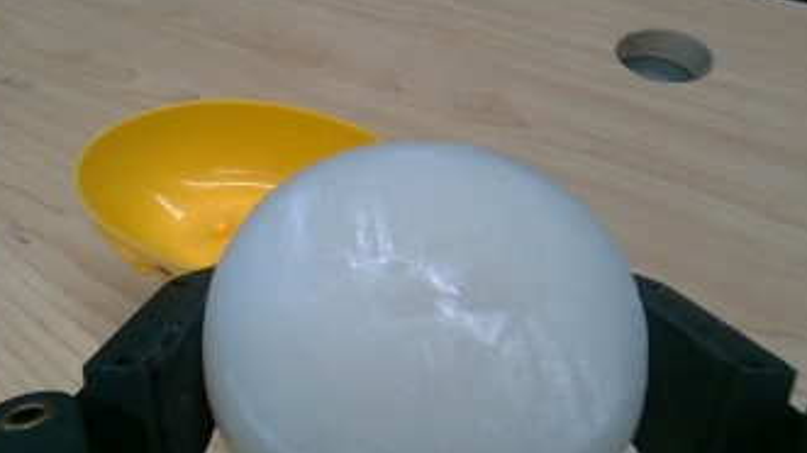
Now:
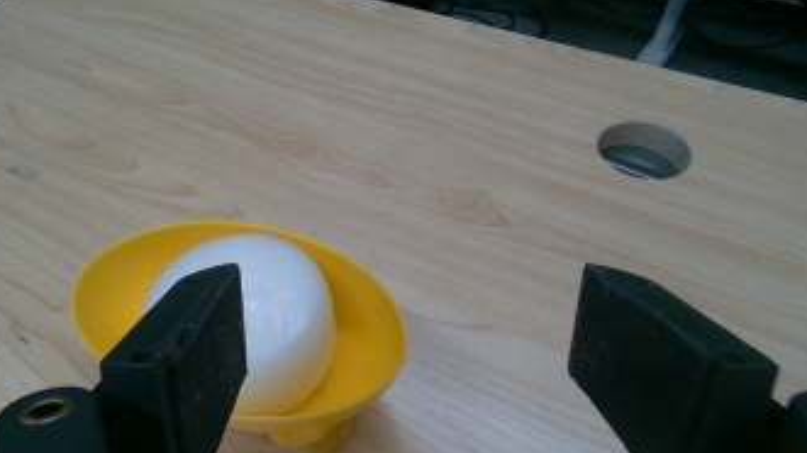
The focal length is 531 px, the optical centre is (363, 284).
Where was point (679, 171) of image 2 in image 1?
[701, 75]
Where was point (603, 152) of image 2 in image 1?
[623, 60]
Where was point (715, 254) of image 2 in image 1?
[740, 152]
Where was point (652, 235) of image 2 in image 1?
[674, 134]
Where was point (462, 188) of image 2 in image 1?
[477, 93]
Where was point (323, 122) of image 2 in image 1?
[330, 32]
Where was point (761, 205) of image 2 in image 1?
[787, 106]
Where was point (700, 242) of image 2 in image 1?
[725, 140]
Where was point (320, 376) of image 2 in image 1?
hidden
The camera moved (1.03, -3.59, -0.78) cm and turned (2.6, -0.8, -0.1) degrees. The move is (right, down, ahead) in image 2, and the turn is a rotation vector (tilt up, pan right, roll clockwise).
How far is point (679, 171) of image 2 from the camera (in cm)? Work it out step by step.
Same point in image 1: (701, 75)
Lens distortion: small
With the camera's turn undone = (701, 75) rotated by (-2.6, 0.8, 0.1) degrees = (706, 101)
Disparity in y = 101 - 171 = -70 px
Pixels from centre = 101 - 284 = -183 px
Depth = (focal length × move down - pixels from centre × move ahead) / disparity = (531 × (-3.59) - (-183) × (-0.78)) / (-70) = (-1906.29 - 142.74) / (-70) = -2049.03 / (-70) = 29.3 cm
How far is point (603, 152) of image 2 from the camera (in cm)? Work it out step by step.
Same point in image 1: (623, 60)
Lens distortion: small
With the camera's turn undone = (623, 60) rotated by (-2.6, 0.8, 0.1) degrees = (628, 87)
Disparity in y = 87 - 152 = -65 px
Pixels from centre = 87 - 284 = -197 px
Depth = (focal length × move down - pixels from centre × move ahead) / disparity = (531 × (-3.59) - (-197) × (-0.78)) / (-65) = (-1906.29 - 153.66) / (-65) = -2059.95 / (-65) = 31.7 cm
